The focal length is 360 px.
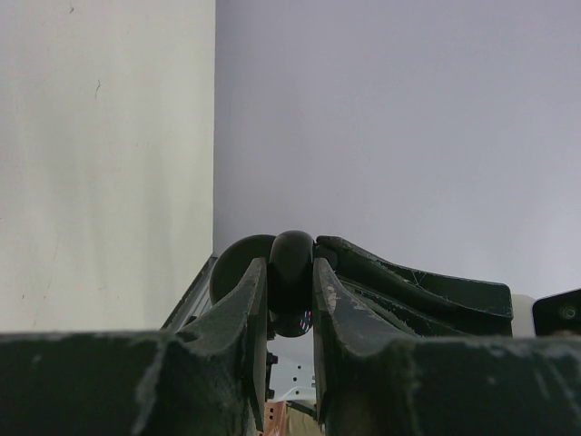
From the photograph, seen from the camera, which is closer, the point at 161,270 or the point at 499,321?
the point at 499,321

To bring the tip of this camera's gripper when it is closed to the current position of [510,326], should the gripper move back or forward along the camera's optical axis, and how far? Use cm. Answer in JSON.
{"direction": "forward", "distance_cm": 4.7}

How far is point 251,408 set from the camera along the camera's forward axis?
0.203ft

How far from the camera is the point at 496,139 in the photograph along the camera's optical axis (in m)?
0.689

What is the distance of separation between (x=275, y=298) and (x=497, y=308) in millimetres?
133

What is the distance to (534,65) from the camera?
0.647m

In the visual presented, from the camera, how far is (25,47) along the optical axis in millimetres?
217

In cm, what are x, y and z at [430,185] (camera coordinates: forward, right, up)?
(72.4, 27.6, 6.5)

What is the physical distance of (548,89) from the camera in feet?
2.154

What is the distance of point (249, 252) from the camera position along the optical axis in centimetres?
17.4

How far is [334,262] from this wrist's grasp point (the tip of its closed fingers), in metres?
0.033

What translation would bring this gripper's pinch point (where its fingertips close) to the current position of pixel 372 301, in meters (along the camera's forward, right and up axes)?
(0.021, 0.039, -0.021)

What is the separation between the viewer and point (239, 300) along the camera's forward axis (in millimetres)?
97

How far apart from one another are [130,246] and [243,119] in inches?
16.38

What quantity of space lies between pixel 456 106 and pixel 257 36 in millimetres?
404

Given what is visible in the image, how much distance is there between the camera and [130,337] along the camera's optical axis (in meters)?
0.034

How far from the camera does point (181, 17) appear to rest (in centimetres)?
45.6

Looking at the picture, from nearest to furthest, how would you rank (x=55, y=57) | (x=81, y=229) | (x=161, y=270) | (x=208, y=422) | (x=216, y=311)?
(x=208, y=422), (x=216, y=311), (x=55, y=57), (x=81, y=229), (x=161, y=270)

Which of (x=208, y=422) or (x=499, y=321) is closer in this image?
(x=208, y=422)

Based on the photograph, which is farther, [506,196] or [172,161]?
[506,196]

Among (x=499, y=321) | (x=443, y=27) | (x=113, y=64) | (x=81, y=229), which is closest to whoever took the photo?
(x=499, y=321)

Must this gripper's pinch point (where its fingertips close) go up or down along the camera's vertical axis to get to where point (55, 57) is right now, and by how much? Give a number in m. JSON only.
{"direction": "up", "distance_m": 0.130}

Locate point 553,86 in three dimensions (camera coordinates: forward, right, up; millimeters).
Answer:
(655, 481, 244)

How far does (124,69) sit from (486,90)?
0.628 meters

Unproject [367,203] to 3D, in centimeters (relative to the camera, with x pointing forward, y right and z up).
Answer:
(74.6, 14.9, 2.8)

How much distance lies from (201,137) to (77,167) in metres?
0.331

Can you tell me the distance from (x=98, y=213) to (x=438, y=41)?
0.639 m
